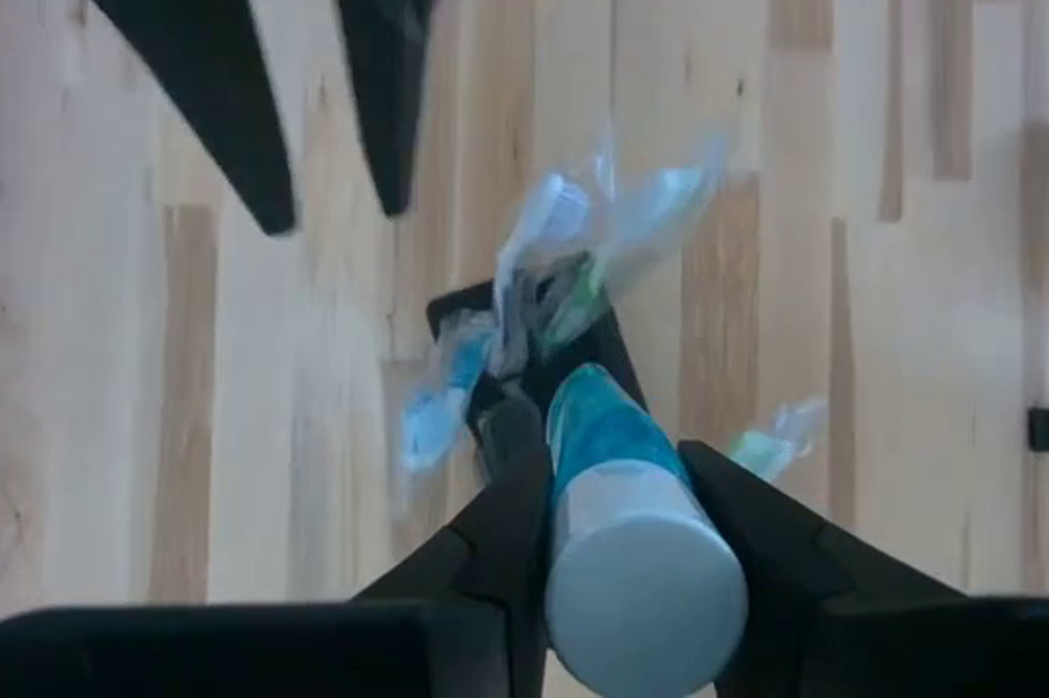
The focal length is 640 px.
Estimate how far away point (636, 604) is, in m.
0.069
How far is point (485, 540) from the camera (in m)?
0.070
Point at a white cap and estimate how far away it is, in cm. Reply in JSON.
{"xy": [646, 608], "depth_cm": 6.9}
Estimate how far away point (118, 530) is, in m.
0.347
